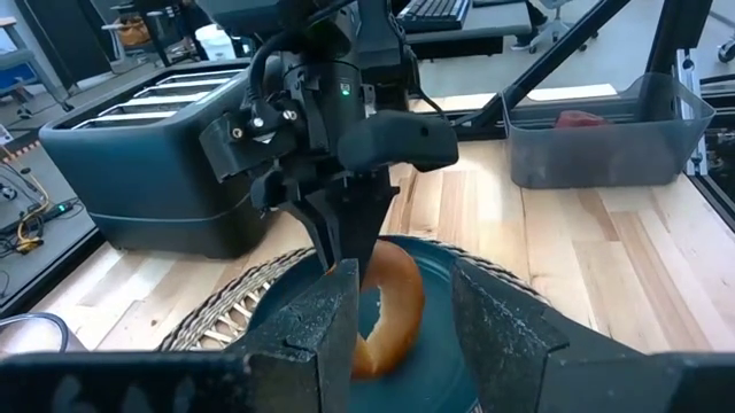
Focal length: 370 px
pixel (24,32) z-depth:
386.5 centimeters
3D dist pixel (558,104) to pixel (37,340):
56.5 centimeters
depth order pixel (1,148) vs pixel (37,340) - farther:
pixel (1,148)
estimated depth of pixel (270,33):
21.0 centimeters
